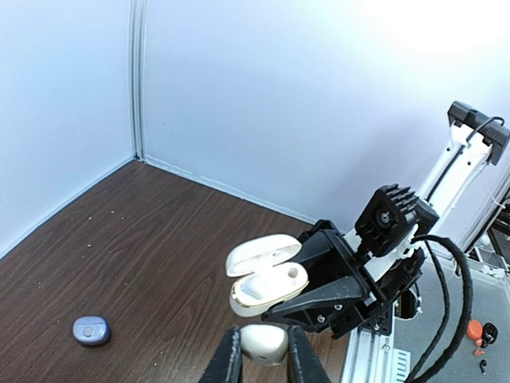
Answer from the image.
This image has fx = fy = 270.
(1) If the earbud near 264,342 and the lid swapped places, would the earbud near 264,342 look smaller to the camera afterward?
Solution: yes
(2) Judging sizes from this photo as if everything were the same distance away, would you underestimate or overestimate the size of the lid relative to the earbud near 264,342?
Solution: underestimate
